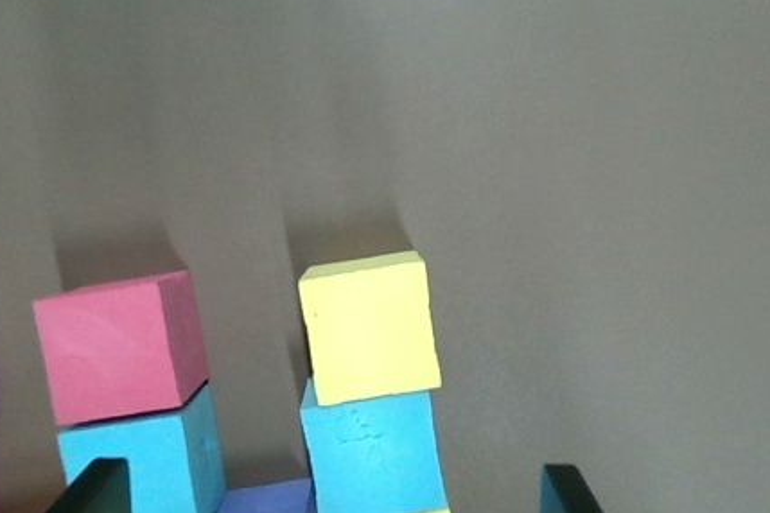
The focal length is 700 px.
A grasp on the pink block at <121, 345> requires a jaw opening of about 8 centimeters.
